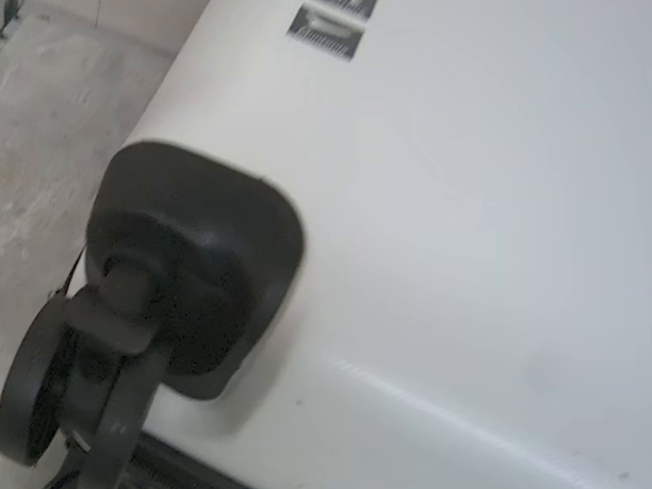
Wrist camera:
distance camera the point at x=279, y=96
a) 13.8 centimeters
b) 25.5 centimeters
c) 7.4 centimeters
b)

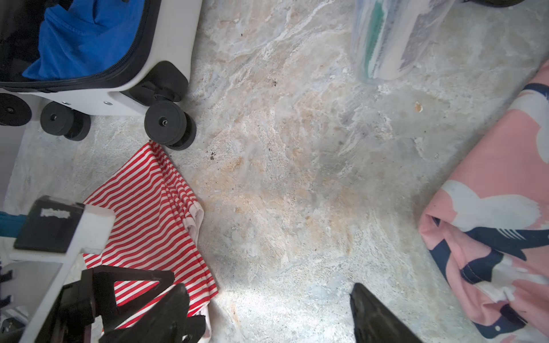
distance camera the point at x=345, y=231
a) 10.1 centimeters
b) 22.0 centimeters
b)

